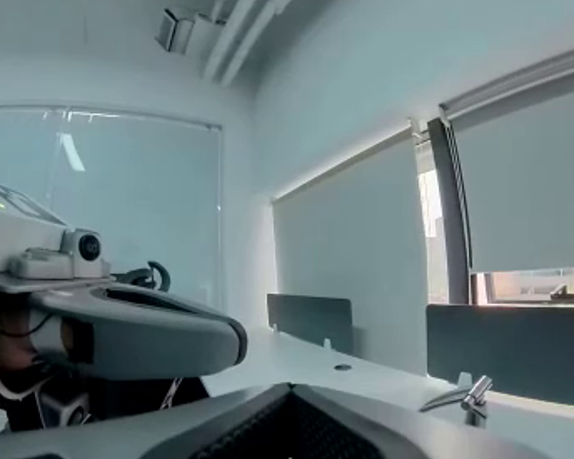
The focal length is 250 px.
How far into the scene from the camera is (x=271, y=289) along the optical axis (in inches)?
75.85

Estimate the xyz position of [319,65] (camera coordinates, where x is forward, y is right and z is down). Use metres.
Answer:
(1.421, 0.186, -0.999)

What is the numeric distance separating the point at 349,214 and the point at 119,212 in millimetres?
1484

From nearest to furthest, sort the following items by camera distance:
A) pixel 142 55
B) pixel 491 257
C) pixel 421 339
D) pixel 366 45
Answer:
pixel 491 257
pixel 421 339
pixel 366 45
pixel 142 55

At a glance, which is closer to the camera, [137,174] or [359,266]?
[359,266]

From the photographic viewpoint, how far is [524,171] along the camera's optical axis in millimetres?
643

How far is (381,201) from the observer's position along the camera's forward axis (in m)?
1.11

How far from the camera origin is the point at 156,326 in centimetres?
9.5

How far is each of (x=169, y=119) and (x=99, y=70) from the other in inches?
28.87

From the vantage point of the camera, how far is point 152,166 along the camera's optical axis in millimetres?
1717

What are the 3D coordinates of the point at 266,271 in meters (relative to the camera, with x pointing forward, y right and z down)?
(1.945, -0.165, 0.324)

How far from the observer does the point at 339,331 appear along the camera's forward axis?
1.03m

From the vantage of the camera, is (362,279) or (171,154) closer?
(362,279)

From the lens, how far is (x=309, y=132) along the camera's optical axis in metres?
1.46

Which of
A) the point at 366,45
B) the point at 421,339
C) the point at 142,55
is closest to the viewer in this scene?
the point at 421,339

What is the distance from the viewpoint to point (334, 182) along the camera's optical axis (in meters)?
1.40

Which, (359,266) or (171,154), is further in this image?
(171,154)

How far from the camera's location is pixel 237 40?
5.847 ft

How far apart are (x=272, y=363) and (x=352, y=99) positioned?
1.28 meters

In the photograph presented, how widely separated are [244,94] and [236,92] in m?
0.08

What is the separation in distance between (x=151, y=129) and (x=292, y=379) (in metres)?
1.90

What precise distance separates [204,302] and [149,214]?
732 mm

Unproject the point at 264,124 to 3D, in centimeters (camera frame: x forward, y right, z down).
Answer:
(196.5, -18.1, -83.6)
